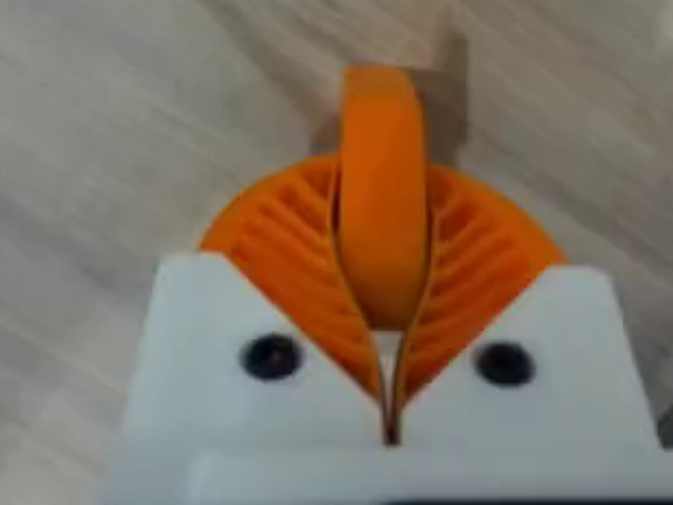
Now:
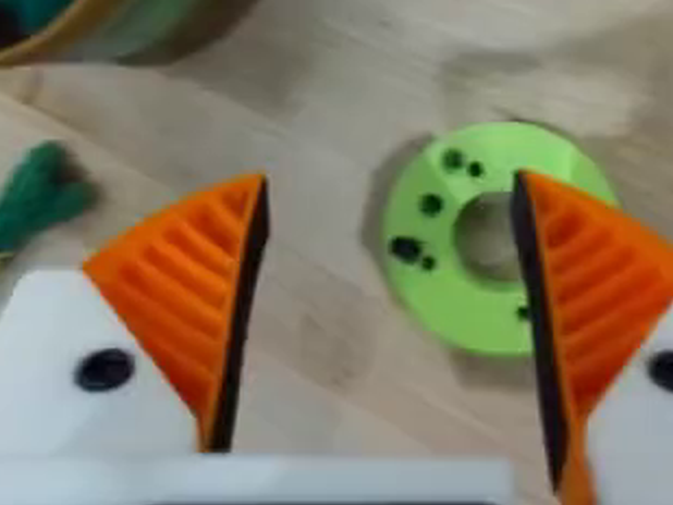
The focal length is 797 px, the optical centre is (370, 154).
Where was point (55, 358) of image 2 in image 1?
on the gripper
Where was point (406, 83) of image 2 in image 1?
out of view
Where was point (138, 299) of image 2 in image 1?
on the gripper
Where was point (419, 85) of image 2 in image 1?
out of view
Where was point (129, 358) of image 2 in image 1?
on the gripper
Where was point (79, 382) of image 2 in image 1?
on the gripper
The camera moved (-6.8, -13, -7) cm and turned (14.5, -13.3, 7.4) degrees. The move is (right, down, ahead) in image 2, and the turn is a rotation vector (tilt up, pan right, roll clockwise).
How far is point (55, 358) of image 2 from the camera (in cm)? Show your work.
Same point in image 1: it moves with the camera, so can't triangulate
Depth: about 12.1 cm
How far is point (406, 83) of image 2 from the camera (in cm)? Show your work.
Same point in image 1: out of view, so can't triangulate
Depth: about 32.2 cm
